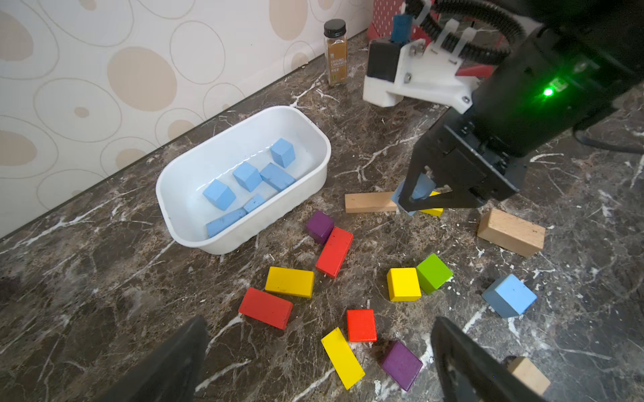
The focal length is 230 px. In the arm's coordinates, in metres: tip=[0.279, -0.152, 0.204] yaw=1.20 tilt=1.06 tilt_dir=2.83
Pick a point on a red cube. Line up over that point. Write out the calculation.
Red cube: pixel (362, 325)
Where the gripper would land: (338, 346)
Gap right in the image ≈ 0.026 m
Gap up in the image ≈ 0.018 m
Image right, in the arm's axes = (cos(yaw), sin(yaw)) = (cos(1.20), sin(1.20)) = (0.362, 0.932)
Image up, in the arm's axes = (-sin(yaw), cos(yaw)) = (-0.932, 0.362)
Move = gap right × image right + gap up × image up = 0.026 × (0.362, 0.932) + 0.018 × (-0.932, 0.362) = (-0.007, 0.031) m
Target = tip + move = (0.279, -0.152) + (-0.007, 0.031) = (0.272, -0.121) m
Distance to move = √((-0.007)² + 0.031²) = 0.032 m
Lined up before the move (within 0.02 m)? 0.032 ≥ 0.02, so no
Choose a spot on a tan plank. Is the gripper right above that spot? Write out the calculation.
Tan plank: pixel (369, 201)
Where the gripper would land: (338, 346)
Gap right in the image ≈ 0.055 m
Gap up in the image ≈ 0.174 m
Image right, in the arm's axes = (cos(yaw), sin(yaw)) = (cos(1.20), sin(1.20)) = (0.362, 0.932)
Image up, in the arm's axes = (-sin(yaw), cos(yaw)) = (-0.932, 0.362)
Move = gap right × image right + gap up × image up = 0.055 × (0.362, 0.932) + 0.174 × (-0.932, 0.362) = (-0.142, 0.114) m
Target = tip + move = (0.279, -0.152) + (-0.142, 0.114) = (0.137, -0.038) m
Distance to move = √((-0.142)² + 0.114²) = 0.182 m
Lined up (within 0.02 m)? 0.182 ≥ 0.02, so no
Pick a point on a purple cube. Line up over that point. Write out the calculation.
Purple cube: pixel (320, 226)
Where the gripper would land: (338, 346)
Gap right in the image ≈ -0.018 m
Gap up in the image ≈ 0.132 m
Image right, in the arm's axes = (cos(yaw), sin(yaw)) = (cos(1.20), sin(1.20)) = (0.362, 0.932)
Image up, in the arm's axes = (-sin(yaw), cos(yaw)) = (-0.932, 0.362)
Move = gap right × image right + gap up × image up = -0.018 × (0.362, 0.932) + 0.132 × (-0.932, 0.362) = (-0.130, 0.031) m
Target = tip + move = (0.279, -0.152) + (-0.130, 0.031) = (0.149, -0.121) m
Distance to move = √((-0.130)² + 0.031²) = 0.134 m
Lined up before the move (within 0.02 m)? 0.134 ≥ 0.02, so no
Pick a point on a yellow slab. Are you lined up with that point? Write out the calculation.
Yellow slab: pixel (343, 358)
Where the gripper would land: (338, 346)
Gap right in the image ≈ 0.005 m
Gap up in the image ≈ -0.010 m
Image right, in the arm's axes = (cos(yaw), sin(yaw)) = (cos(1.20), sin(1.20)) = (0.362, 0.932)
Image up, in the arm's axes = (-sin(yaw), cos(yaw)) = (-0.932, 0.362)
Move = gap right × image right + gap up × image up = 0.005 × (0.362, 0.932) + (-0.010) × (-0.932, 0.362) = (0.011, 0.001) m
Target = tip + move = (0.279, -0.152) + (0.011, 0.001) = (0.290, -0.151) m
Distance to move = √(0.011² + 0.001²) = 0.011 m
Lined up (within 0.02 m)? 0.011 < 0.02, so yes
